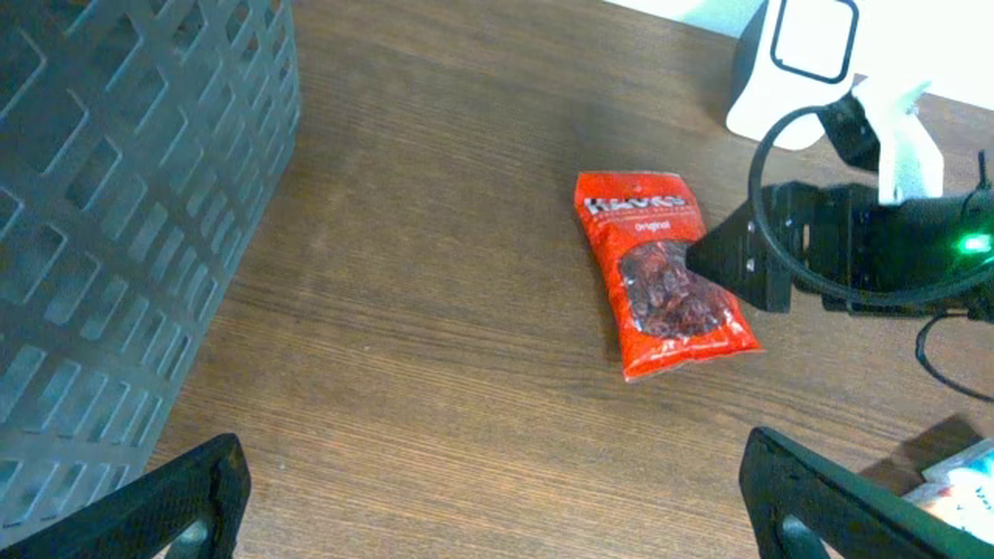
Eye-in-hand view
What's the approach distance from the fingertips to the red bag located at (677, 315)?

252mm

Left or right of the gripper: the red bag located at (677, 315)?

right

